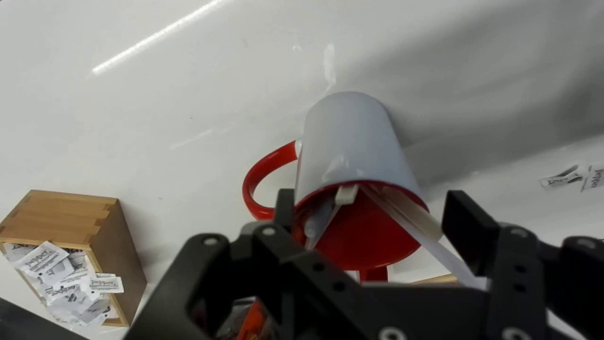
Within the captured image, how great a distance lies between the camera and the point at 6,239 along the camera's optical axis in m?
0.32

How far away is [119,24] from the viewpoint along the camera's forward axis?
0.24 metres

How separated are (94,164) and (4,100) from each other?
83mm

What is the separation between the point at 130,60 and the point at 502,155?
1.043ft

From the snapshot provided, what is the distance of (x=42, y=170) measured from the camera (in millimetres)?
340

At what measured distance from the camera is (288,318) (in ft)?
0.34

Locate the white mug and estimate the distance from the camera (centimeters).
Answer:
(352, 136), 21.1 centimeters

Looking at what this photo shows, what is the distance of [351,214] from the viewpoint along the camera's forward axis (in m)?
0.26

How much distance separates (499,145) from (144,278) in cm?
45.2

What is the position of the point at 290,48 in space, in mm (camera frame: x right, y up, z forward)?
(-10, 88, 248)

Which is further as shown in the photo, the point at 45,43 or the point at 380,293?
the point at 45,43

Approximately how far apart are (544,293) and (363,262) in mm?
167

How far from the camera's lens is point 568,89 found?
0.26 meters

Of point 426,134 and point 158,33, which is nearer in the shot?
point 158,33

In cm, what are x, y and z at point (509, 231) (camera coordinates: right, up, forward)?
(7.2, -2.1, 12.2)

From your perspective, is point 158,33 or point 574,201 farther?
point 574,201

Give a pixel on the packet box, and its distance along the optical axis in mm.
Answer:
(116, 257), 376 mm

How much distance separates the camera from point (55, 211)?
344 millimetres

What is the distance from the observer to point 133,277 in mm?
430
